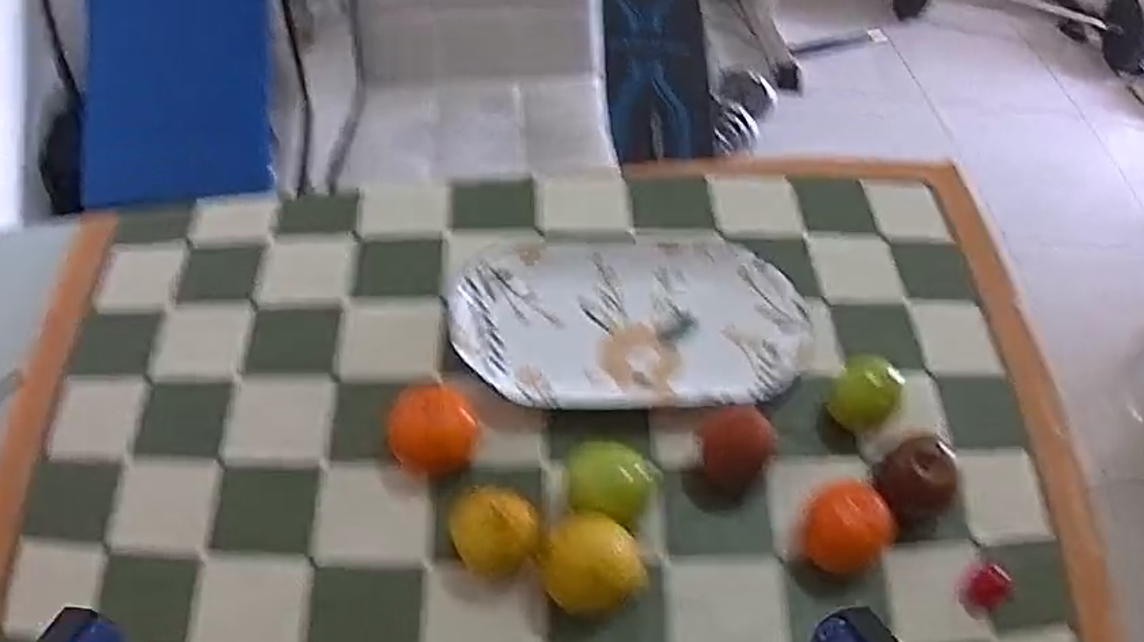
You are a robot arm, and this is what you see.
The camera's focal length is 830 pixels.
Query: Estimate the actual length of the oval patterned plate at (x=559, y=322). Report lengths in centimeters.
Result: 27.8
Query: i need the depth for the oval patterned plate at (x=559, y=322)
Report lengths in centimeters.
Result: 62.2
